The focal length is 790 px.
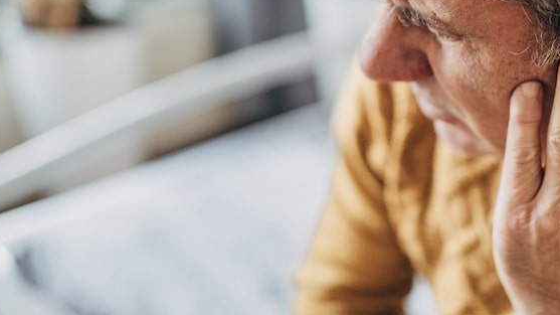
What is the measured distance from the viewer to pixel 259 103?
9.88ft

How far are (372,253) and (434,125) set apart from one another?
251mm

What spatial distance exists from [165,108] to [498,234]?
95cm

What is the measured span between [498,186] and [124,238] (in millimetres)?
870

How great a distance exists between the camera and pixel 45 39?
92.6 inches

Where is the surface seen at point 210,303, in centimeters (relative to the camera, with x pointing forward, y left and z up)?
(134, 11, -24)

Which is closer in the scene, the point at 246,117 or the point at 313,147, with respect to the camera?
the point at 313,147

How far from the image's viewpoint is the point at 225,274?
1408 millimetres

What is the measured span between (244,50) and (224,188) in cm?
125

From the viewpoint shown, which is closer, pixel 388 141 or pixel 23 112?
pixel 388 141

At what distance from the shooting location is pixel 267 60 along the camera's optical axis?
1696 mm

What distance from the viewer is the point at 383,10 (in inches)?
26.6

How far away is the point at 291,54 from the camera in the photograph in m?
1.73

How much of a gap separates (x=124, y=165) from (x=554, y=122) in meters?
2.03

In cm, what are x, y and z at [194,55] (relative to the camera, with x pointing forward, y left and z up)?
(306, 33, 39)

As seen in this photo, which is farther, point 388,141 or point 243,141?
point 243,141

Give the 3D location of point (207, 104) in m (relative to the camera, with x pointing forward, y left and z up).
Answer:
(1.56, 0.14, 0.10)

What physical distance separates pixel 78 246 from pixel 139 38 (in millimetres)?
1359

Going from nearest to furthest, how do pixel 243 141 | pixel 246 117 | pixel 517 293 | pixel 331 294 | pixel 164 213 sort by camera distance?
pixel 517 293
pixel 331 294
pixel 164 213
pixel 243 141
pixel 246 117

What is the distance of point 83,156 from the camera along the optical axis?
148 cm

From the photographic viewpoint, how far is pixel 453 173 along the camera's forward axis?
34.0 inches

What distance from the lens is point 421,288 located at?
1.43 meters

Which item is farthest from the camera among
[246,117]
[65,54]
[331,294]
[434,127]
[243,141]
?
[246,117]
